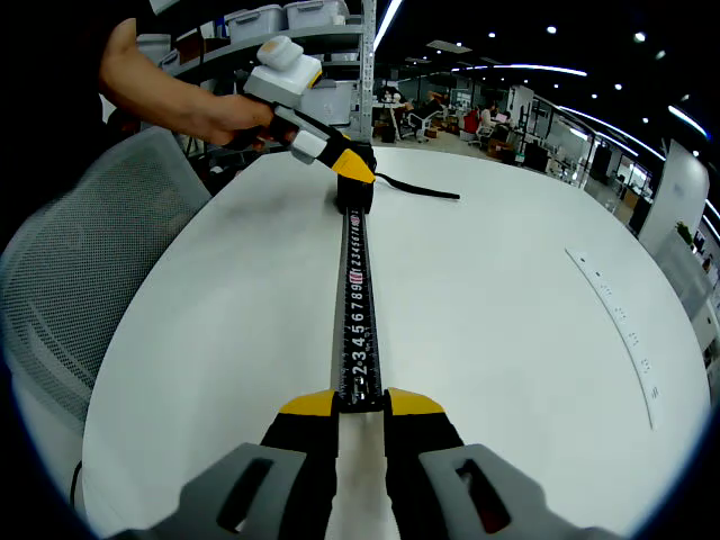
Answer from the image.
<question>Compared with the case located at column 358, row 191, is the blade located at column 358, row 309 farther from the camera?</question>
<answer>no</answer>
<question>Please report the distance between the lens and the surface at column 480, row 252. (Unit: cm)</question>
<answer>Close to 24.4 cm.</answer>
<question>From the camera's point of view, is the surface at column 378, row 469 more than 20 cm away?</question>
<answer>no</answer>
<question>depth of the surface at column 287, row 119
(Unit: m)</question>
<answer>Looks like 0.197 m.</answer>
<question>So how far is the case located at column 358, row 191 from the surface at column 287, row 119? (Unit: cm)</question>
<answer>Straight line: 12.1 cm.</answer>
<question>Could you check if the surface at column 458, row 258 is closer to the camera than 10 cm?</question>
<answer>no</answer>
